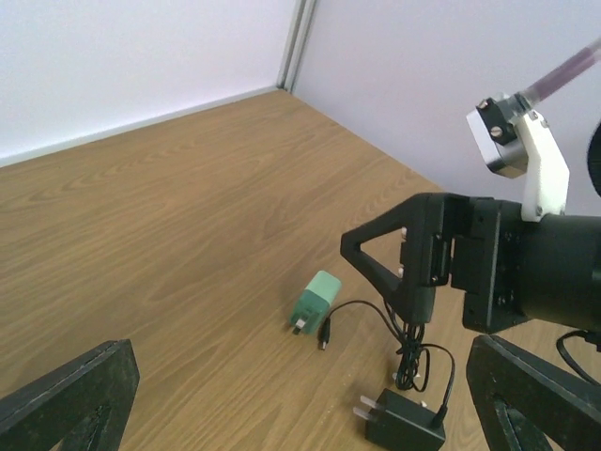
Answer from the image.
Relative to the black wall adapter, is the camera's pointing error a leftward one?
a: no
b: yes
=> b
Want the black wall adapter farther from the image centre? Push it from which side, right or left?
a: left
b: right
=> a
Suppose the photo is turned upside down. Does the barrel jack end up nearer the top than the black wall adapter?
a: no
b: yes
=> a
